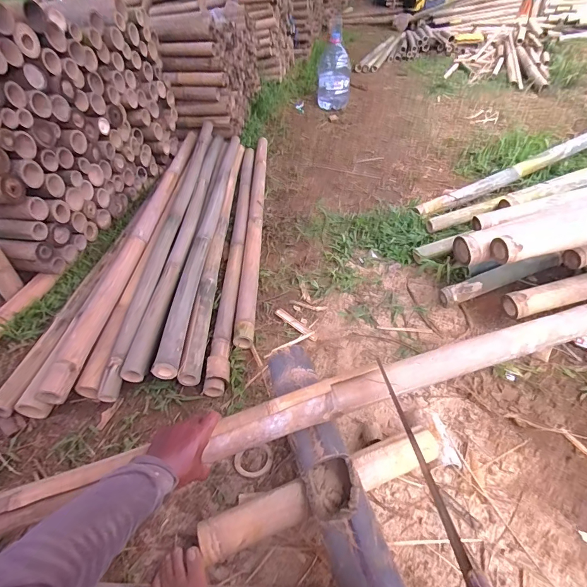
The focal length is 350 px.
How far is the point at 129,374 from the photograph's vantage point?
0.870 metres

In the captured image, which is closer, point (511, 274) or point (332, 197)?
point (511, 274)

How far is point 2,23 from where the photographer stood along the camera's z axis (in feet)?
3.456

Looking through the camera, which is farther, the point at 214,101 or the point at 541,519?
the point at 214,101

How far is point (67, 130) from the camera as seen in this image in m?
1.279

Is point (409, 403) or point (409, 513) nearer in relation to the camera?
point (409, 513)

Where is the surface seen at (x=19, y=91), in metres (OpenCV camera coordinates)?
(-0.869, -0.641, 1.117)

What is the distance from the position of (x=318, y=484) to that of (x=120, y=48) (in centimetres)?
193.2

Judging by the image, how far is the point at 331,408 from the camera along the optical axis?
627 millimetres

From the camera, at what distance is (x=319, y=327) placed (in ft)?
3.655

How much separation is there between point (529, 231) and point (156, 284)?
1031mm

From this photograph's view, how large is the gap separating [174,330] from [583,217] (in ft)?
3.489

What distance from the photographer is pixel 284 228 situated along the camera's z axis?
4.942 ft

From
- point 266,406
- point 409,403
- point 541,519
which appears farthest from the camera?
point 409,403

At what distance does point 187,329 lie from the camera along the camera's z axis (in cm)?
97.6

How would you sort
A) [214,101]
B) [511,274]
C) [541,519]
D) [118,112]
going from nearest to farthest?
[541,519]
[511,274]
[118,112]
[214,101]

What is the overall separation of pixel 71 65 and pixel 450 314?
1.630 meters

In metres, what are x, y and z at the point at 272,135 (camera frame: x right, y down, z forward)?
(-0.147, -1.132, 2.524)

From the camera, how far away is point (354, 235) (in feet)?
4.793

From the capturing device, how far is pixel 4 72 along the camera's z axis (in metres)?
1.068

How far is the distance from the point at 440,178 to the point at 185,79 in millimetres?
1543

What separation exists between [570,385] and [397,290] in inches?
21.38

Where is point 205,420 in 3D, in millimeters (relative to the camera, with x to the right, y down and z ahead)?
(-149, 214, 596)
